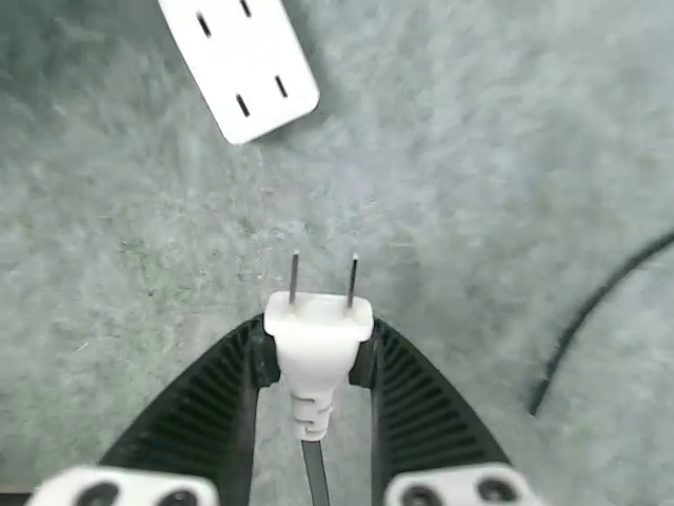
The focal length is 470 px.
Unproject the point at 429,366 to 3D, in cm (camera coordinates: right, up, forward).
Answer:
(1.8, -2.5, 10.7)

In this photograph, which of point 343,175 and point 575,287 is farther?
point 575,287

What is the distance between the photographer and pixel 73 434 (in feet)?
0.58

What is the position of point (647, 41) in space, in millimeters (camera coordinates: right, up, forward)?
(101, 71, 159)

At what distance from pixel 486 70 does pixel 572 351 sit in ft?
0.39

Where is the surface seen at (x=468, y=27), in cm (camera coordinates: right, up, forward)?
(3.8, 7.0, 14.9)

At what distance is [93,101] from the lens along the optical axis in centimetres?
14.3

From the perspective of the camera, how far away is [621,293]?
192mm

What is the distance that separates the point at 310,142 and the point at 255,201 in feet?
0.09

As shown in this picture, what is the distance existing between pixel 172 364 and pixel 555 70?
0.17 m

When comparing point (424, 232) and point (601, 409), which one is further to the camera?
point (601, 409)

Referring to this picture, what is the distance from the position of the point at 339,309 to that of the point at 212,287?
62 mm

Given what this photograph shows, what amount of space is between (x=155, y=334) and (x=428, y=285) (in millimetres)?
101

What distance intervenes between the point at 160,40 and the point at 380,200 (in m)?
0.08

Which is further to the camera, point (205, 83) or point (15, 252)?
point (15, 252)

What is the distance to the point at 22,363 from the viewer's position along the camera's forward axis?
0.547ft

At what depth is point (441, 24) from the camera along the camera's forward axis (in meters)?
0.15

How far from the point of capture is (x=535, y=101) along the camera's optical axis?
0.16 metres

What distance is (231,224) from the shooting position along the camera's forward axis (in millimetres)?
161

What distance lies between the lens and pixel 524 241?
0.18 meters

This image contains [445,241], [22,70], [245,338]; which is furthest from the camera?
[445,241]

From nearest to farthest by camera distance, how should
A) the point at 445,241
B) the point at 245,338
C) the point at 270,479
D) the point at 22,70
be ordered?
the point at 245,338
the point at 22,70
the point at 445,241
the point at 270,479

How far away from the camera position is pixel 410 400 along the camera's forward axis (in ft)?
0.32
